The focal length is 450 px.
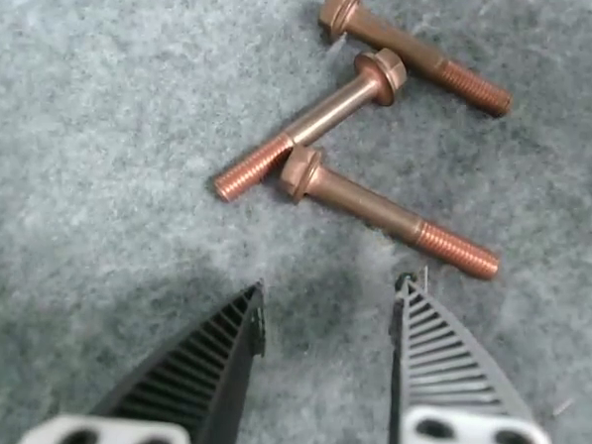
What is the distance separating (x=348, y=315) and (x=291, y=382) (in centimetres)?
2.7

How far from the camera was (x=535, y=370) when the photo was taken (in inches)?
5.37

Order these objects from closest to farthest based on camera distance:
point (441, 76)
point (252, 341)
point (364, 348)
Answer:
point (252, 341)
point (364, 348)
point (441, 76)

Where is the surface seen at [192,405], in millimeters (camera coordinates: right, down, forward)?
(-20, 35, 86)

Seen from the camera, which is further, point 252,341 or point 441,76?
point 441,76

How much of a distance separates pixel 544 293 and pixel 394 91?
81mm

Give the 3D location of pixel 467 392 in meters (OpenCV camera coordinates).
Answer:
(0.031, 0.031, 0.081)

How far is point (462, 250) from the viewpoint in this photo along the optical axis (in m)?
0.141

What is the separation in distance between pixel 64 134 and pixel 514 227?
0.154m

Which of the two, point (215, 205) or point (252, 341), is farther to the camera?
point (215, 205)

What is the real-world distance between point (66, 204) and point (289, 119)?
79 mm

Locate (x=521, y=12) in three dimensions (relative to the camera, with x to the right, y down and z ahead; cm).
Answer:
(8.7, -8.1, 17.3)

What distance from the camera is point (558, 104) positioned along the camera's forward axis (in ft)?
0.533

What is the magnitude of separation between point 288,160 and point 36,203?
0.083 metres

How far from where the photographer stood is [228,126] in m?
0.156

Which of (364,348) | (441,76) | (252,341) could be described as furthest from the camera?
(441,76)

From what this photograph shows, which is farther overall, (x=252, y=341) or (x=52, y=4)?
(x=52, y=4)

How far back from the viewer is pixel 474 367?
88 mm

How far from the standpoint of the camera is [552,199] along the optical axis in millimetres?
152

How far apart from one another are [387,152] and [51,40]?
12.8 cm

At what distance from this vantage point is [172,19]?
16.6cm

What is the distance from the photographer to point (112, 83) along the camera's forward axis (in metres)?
0.158

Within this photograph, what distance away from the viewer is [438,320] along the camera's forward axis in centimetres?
10.4
